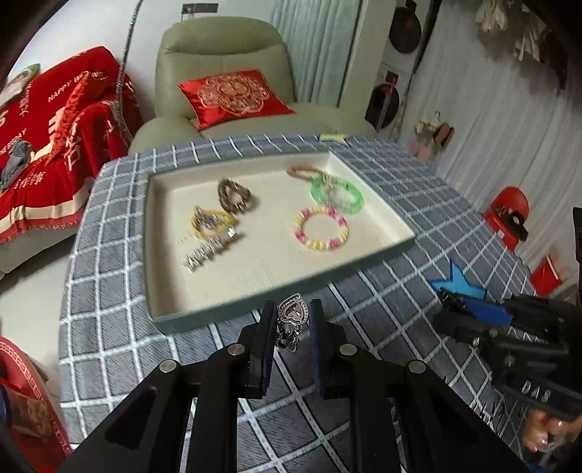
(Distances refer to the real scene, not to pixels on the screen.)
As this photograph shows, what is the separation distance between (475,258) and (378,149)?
358 mm

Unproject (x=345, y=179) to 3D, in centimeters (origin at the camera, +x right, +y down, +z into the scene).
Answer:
(8.3, -11.2, 34.3)

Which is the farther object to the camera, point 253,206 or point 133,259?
point 253,206

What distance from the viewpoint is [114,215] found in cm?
22.4

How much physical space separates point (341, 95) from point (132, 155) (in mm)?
1185

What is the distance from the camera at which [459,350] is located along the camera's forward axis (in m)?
0.181

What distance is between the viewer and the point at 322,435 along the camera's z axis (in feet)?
0.407

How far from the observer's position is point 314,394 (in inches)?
5.76

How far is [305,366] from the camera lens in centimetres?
16.1

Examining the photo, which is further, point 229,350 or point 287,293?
point 287,293

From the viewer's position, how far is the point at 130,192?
26.2cm

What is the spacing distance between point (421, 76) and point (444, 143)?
0.822 meters

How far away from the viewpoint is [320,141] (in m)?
0.467

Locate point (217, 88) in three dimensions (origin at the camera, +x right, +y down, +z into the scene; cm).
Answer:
(-31.9, -67.5, 72.8)

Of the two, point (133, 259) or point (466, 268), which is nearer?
point (133, 259)

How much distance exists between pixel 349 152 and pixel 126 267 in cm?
45.9

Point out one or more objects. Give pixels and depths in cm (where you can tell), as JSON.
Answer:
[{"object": "heart-shaped pendant", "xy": [293, 314], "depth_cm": 13.0}, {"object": "tray", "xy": [282, 294]}, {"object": "beaded bracelet", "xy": [320, 233]}]

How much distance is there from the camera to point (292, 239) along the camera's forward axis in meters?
0.244
